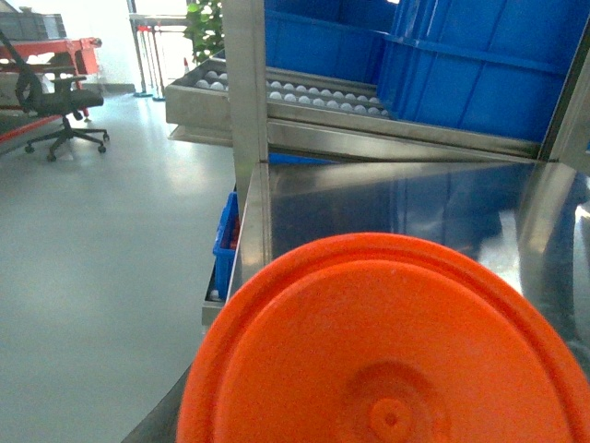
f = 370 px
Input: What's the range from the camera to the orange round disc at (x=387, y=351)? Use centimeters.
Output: approximately 8.0cm
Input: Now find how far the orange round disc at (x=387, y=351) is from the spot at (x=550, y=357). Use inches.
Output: approximately 1.3in
